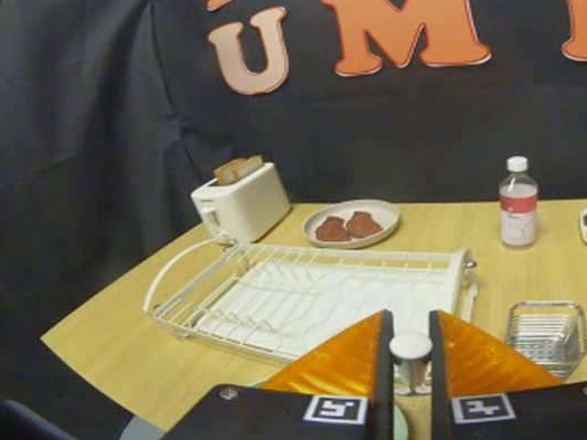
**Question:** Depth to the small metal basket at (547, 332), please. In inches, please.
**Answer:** 12 inches

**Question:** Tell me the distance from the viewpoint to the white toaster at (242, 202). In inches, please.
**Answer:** 30 inches

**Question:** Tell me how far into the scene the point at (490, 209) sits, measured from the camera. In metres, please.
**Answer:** 0.67 metres

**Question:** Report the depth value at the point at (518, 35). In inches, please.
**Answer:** 22 inches

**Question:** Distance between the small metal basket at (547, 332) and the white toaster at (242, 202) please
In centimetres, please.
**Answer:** 61 centimetres

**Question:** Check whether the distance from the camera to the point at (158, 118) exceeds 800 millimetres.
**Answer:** yes

